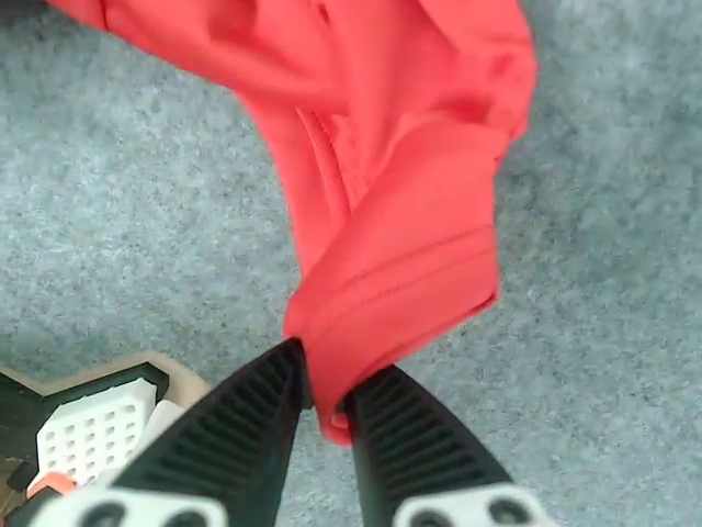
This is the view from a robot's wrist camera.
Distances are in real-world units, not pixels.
- I'd like to know the distance between the spot at pixel (668,30) and the spot at pixel (168,119).
- ~0.206 m
- I'd like to know the distance between the spot at pixel (675,267) and the spot at pixel (608,351).
- ~0.052 m
- I'd like to know the distance between the spot at pixel (417,448) and the spot at pixel (646,91).
- ~0.191 m
- Tell me how far into the scene the spot at pixel (668,30) sits, measured from the camera.
- ~0.199 m
